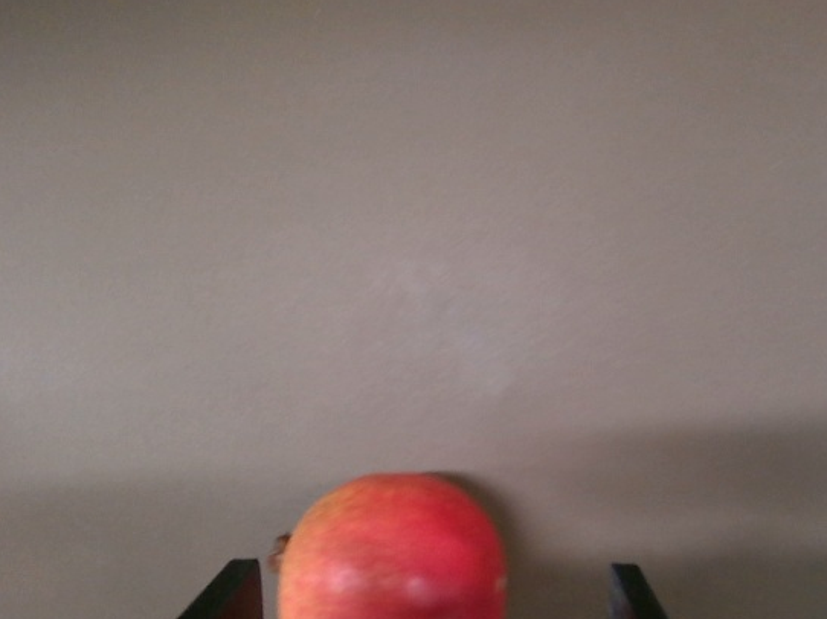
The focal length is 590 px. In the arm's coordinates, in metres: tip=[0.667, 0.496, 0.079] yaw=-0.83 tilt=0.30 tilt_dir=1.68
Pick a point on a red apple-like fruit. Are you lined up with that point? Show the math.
Red apple-like fruit: pixel (391, 589)
Where the gripper would land: (459, 557)
Gap right in the picture ≈ -0.018 m
Gap up in the picture ≈ -0.008 m
Picture right, in the arm's axes = (cos(yaw), sin(yaw)) = (cos(-0.83), sin(-0.83)) = (0.675, -0.738)
Picture up, in the arm's axes = (-sin(yaw), cos(yaw)) = (0.738, 0.675)
Move = gap right * picture right + gap up * picture up = -0.018 * (0.675, -0.738) + (-0.008) * (0.738, 0.675) = (-0.018, 0.008) m
Goal = tip + move = (0.667, 0.496) + (-0.018, 0.008) = (0.649, 0.504) m
Distance to move = sqrt((-0.018)^2 + 0.008^2) = 0.01970 m
Lined up (within 0.02 m)? 0.01970 < 0.02, so yes
